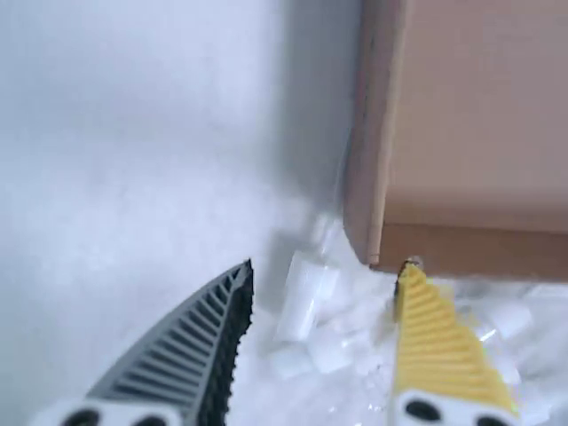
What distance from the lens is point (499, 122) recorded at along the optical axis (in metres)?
0.18

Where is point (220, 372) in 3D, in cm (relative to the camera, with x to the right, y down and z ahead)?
(-1.5, 3.6, 9.2)

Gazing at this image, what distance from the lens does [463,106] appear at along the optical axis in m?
0.18

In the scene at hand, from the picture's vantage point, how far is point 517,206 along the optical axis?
0.19 m

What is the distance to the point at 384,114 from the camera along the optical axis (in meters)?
0.13

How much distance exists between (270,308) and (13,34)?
16.4 centimetres

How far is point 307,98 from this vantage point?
174 millimetres

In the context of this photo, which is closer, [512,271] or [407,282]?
[407,282]

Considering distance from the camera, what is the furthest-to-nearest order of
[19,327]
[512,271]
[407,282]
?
[19,327] → [512,271] → [407,282]

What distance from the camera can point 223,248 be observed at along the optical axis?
19.1 centimetres

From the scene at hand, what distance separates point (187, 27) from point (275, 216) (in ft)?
0.29

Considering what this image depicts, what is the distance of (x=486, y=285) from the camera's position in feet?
0.64

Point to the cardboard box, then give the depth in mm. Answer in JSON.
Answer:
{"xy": [470, 134], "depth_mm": 182}

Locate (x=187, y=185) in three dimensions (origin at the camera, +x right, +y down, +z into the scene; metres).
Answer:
(-0.044, -0.014, 0.182)

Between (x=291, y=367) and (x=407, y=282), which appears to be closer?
(x=407, y=282)

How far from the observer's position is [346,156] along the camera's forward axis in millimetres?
181

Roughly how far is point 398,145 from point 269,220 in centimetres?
6.8

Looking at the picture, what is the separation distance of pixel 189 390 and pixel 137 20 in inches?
5.86
